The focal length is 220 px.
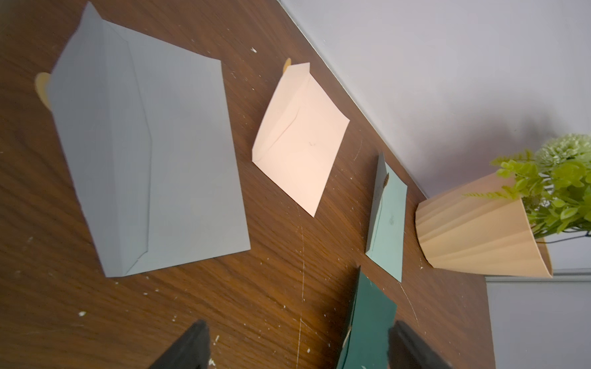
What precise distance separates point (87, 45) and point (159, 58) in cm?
5.5

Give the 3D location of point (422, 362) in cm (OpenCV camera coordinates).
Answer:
(3.9, 5.2, 6.6)

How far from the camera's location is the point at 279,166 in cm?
29.8

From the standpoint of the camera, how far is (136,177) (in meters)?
0.20

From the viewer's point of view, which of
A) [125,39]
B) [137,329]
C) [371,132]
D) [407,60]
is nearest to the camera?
[137,329]

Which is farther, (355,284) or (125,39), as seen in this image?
(355,284)

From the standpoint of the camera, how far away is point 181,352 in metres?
0.07

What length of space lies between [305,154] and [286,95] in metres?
0.09

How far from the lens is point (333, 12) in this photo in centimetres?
40.3

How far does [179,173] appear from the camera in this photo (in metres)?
0.22

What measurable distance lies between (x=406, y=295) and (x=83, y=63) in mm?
527

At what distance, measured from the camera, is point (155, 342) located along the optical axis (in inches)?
6.66

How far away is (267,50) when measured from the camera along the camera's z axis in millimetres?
349

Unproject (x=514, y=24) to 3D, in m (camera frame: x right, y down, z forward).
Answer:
(0.315, -0.216, 0.335)

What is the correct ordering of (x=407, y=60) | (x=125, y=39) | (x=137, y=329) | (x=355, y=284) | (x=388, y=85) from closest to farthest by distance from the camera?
1. (x=137, y=329)
2. (x=125, y=39)
3. (x=355, y=284)
4. (x=407, y=60)
5. (x=388, y=85)

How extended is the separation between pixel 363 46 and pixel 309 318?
42.9 centimetres

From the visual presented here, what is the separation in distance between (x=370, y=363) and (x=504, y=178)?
350 mm

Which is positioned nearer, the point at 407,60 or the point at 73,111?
the point at 73,111

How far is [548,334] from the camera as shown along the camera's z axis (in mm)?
564

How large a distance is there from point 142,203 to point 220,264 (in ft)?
0.28

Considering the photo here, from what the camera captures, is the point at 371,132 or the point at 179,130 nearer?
the point at 179,130

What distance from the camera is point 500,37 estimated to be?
349mm

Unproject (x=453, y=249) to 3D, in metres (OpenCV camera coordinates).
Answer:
(0.302, 0.117, 0.419)
